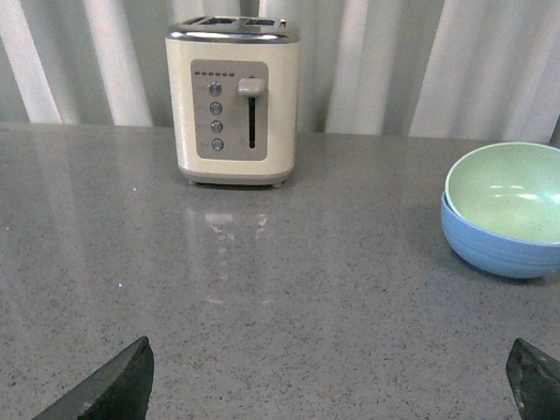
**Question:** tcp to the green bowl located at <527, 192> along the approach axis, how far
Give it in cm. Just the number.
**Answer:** 33.6

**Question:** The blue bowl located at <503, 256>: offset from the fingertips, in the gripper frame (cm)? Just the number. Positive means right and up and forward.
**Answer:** [17.5, -10.4, 23.5]

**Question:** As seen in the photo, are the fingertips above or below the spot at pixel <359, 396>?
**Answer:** above

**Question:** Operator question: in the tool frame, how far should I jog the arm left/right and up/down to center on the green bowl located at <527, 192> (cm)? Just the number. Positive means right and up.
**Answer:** [24.0, -8.5]

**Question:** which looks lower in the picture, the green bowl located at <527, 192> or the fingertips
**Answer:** the fingertips

